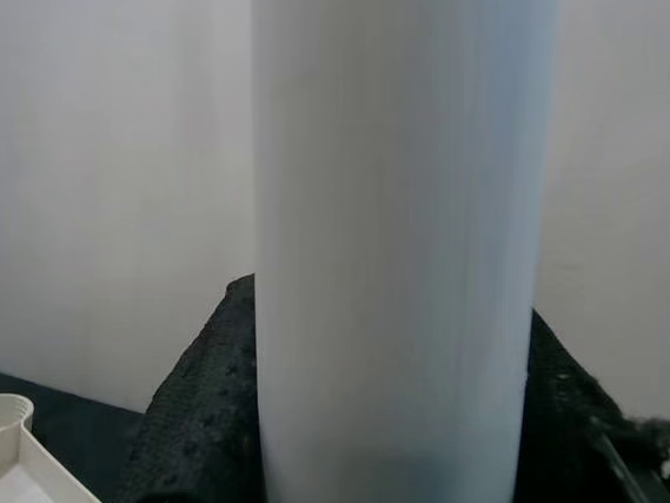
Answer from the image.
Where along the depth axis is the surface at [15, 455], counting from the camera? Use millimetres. 416 mm
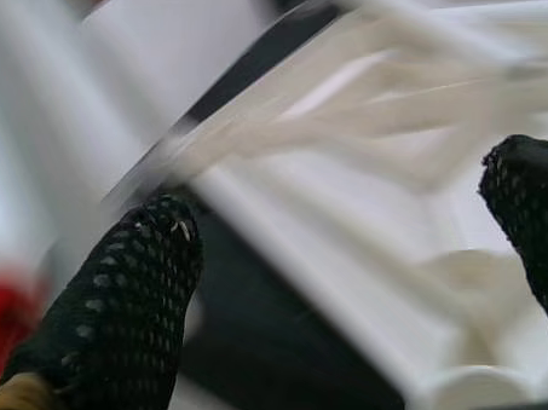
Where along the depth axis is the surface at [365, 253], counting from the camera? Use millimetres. 322 mm
